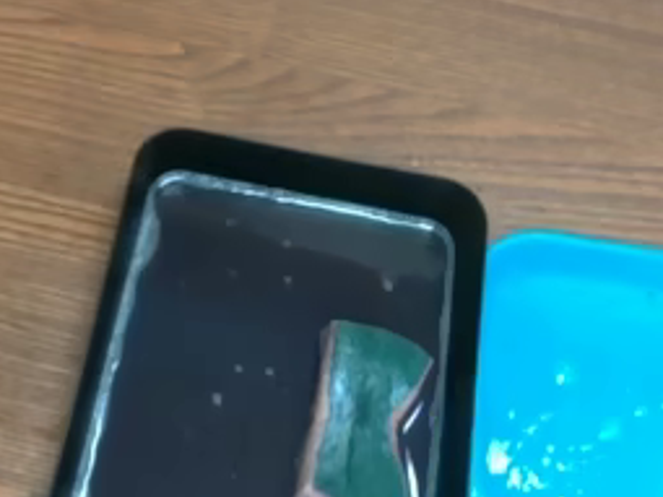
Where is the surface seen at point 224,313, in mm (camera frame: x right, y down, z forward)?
(-56, 34, 437)

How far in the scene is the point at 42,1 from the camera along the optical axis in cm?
51.5

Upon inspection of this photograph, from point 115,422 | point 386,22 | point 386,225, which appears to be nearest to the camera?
point 115,422

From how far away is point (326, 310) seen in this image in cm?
44.8

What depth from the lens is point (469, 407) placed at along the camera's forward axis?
0.418m

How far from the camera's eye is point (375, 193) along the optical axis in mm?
465

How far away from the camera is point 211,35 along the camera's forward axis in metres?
0.526

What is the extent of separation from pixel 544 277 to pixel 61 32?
12.54 inches

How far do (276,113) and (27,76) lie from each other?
0.149 meters

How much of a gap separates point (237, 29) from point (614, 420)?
31.4cm

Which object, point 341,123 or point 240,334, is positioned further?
point 341,123

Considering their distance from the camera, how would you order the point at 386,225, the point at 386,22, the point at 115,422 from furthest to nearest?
the point at 386,22 > the point at 386,225 > the point at 115,422

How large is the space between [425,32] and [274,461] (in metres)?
0.294

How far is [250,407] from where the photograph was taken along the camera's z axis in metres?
0.418

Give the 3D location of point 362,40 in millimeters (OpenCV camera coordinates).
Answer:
(17, -129, 544)

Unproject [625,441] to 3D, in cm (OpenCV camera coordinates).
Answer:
(15.0, 10.0, 45.0)

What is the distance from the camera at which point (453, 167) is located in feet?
1.682

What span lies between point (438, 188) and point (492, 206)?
0.062m

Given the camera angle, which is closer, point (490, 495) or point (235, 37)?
point (490, 495)

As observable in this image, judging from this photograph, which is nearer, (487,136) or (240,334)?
(240,334)

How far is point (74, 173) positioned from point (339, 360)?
185 millimetres

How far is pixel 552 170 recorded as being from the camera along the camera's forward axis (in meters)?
0.524

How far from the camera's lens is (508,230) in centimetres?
49.9
